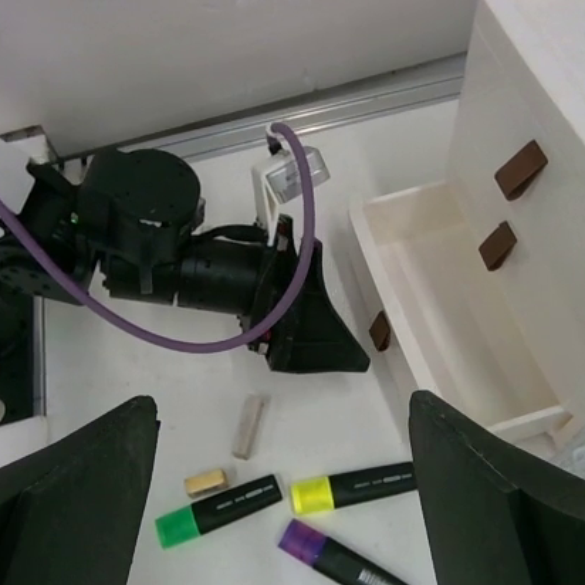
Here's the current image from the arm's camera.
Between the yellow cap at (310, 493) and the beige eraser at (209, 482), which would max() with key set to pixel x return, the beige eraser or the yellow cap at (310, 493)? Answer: The yellow cap.
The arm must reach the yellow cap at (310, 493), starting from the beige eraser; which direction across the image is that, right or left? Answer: Right.
